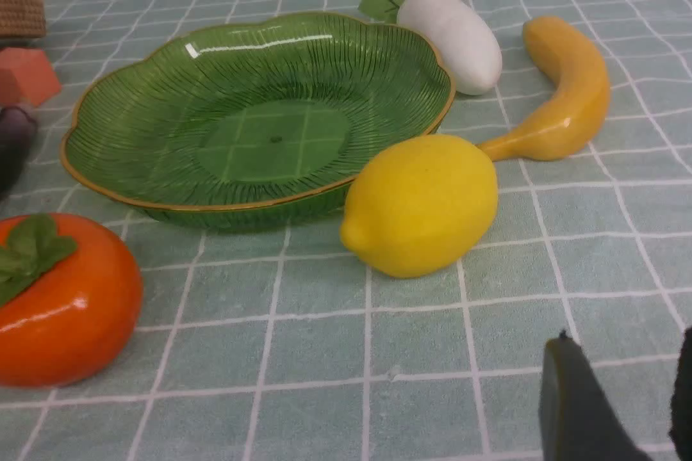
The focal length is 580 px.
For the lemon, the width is 6.4 cm.
